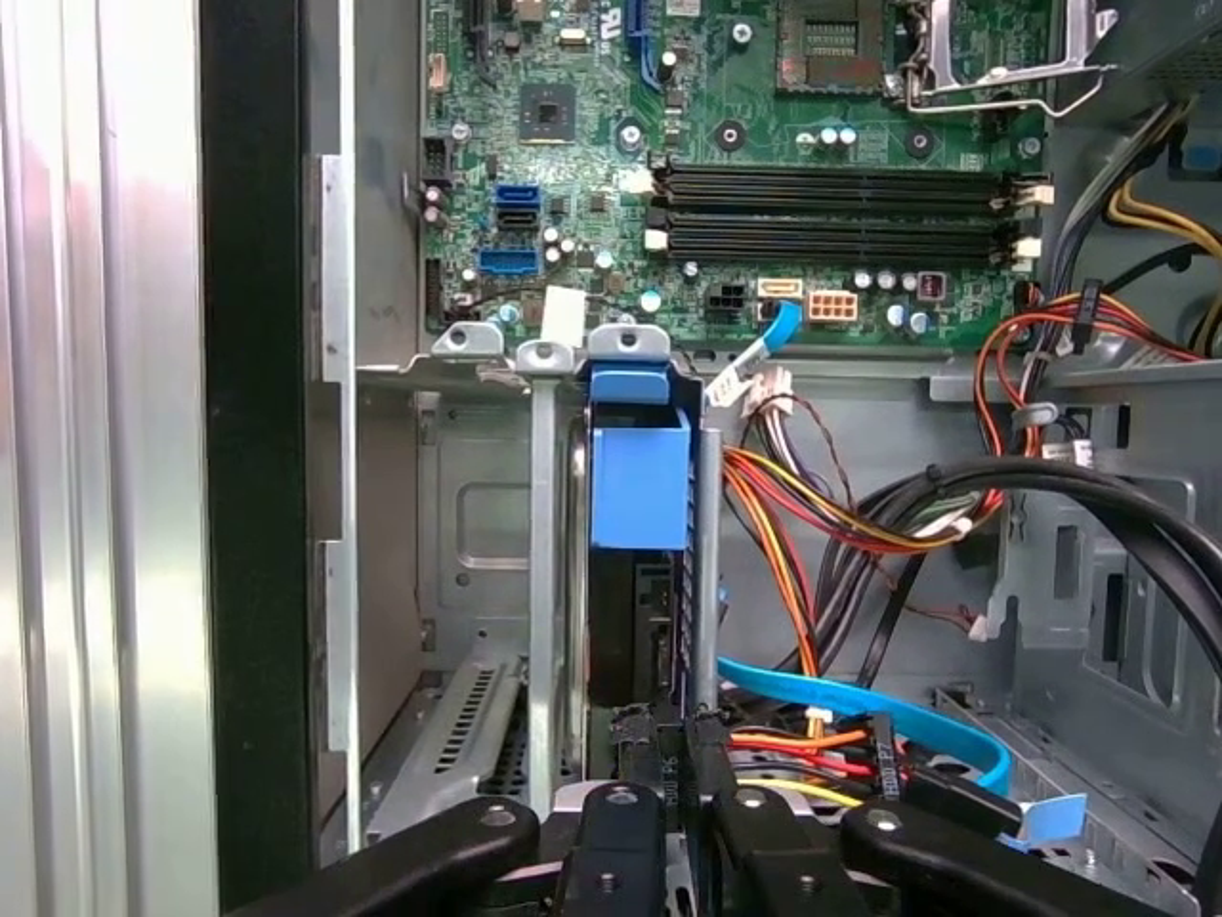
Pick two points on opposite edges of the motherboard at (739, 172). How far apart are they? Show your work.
Real size: about 23.6 cm
Endpoints: (423, 170), (1039, 175)
Apparent size = sqrt((1039 - 423)^2 + (175 - 170)^2) = 616 px
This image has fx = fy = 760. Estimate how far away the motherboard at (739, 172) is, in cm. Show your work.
Distance = focal length * real size / apparent size = 760 * 23.6 / 616 = 29.1 cm
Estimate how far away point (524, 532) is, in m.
0.320
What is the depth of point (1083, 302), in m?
0.266
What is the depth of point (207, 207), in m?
0.143
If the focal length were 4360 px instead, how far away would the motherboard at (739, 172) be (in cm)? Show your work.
Distance = focal length * real size / apparent size = 4360 * 23.6 / 616 = 167.0 cm
